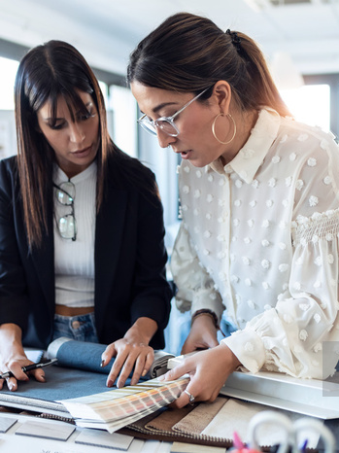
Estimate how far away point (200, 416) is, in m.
0.906
